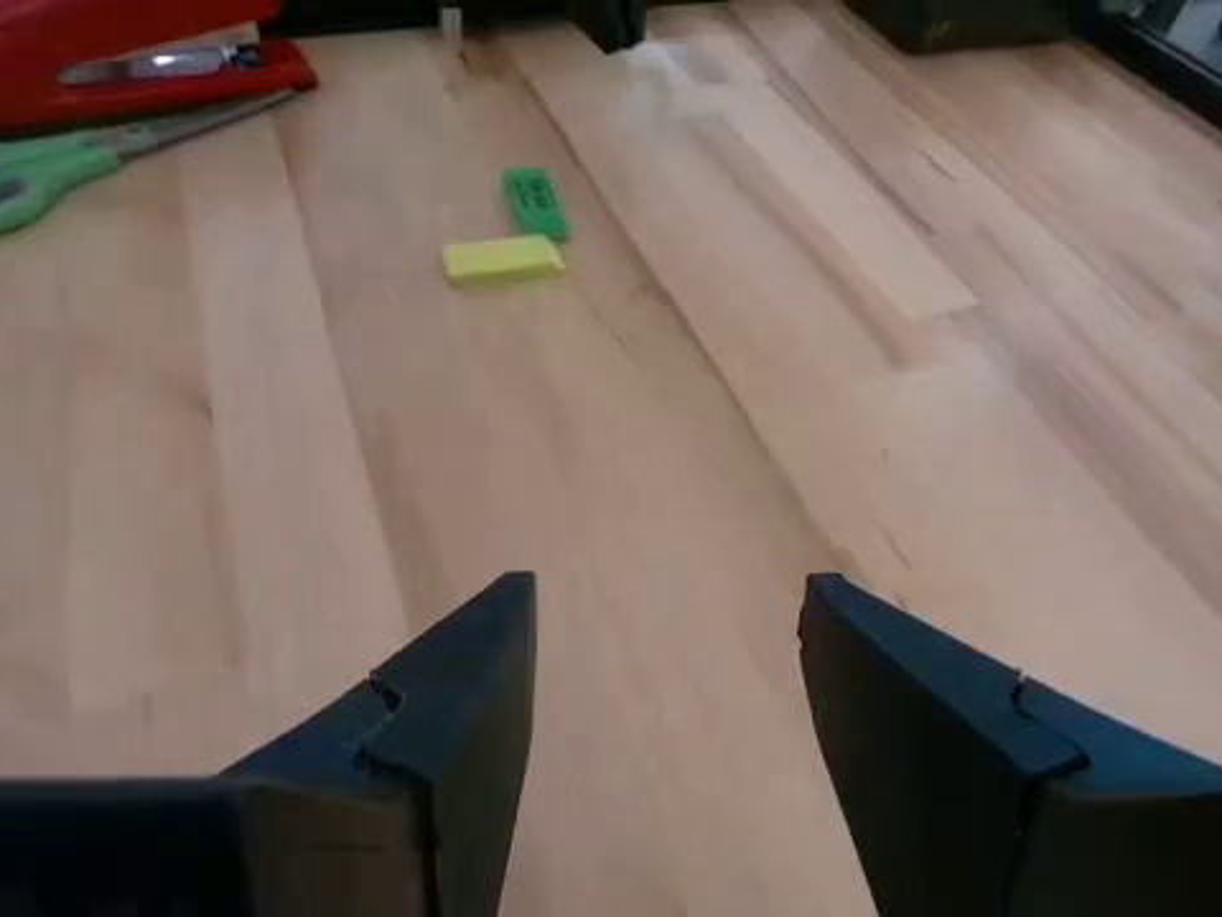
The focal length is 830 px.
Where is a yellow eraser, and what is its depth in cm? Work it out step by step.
Pixel: (500, 258)
Edges: (447, 266), (558, 254)
Size in the image = √((558 − 447)² + (266 − 254)²) = 112 px
Actual size ≈ 4.7 cm
Depth = focal length × actual size / size in the image = 830 × 4.7 / 112 = 34.8 cm
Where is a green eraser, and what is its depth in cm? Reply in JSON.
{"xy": [530, 189], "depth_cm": 38.0}
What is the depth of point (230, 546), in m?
0.26
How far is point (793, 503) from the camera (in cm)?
28.7
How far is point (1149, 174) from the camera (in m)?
0.45
